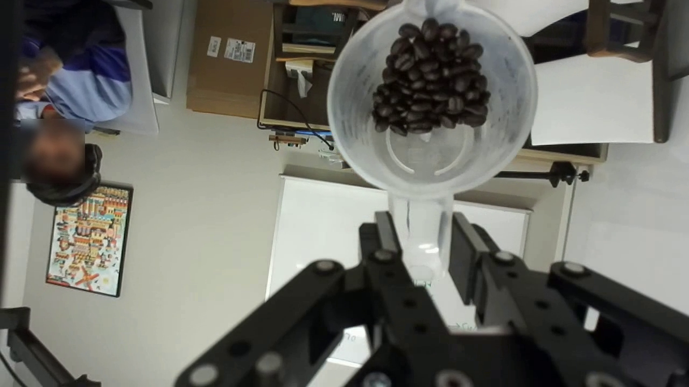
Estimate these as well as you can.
Is the spot at column 101, row 78 at a shallower depth than the spot at column 190, row 252? (yes/no)

yes

Estimate the distance between the camera and the spot at column 44, row 263. Report lengths in metres. Round it. Tell me briefly.

Close to 2.2 m.

Measure the straight-line distance from the spot at column 190, row 252 to the spot at column 199, row 187. Report lengths in metres. Round it. Answer in a sentence.

It's about 0.3 m.

